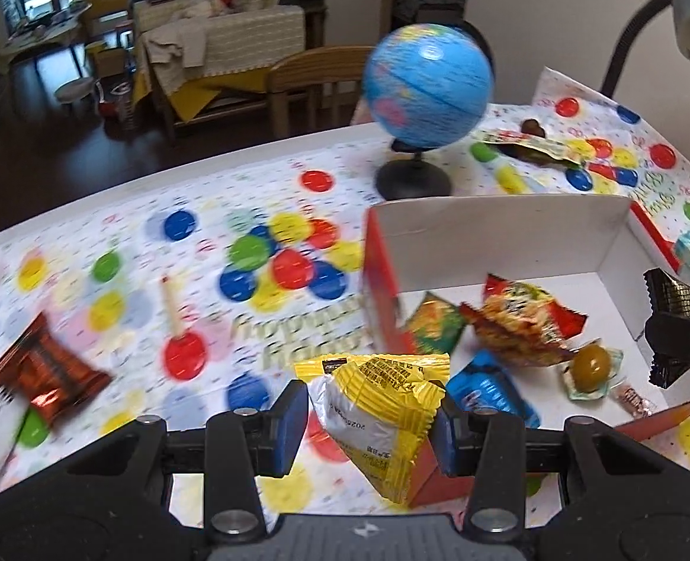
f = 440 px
(1) Between the orange packet at pixel (523, 323) and the yellow snack packet at pixel (375, 412), how far is it? Answer in centimeters. Just the number.
Solution: 23.1
(2) Need the farther of the yellow snack packet at pixel (375, 412) and pixel (353, 148) from the camera.
Solution: pixel (353, 148)
(3) Measure pixel (594, 304) to the red-and-white box at pixel (493, 236), straight line. Answer in centimeters. Just the number.
Solution: 15.0
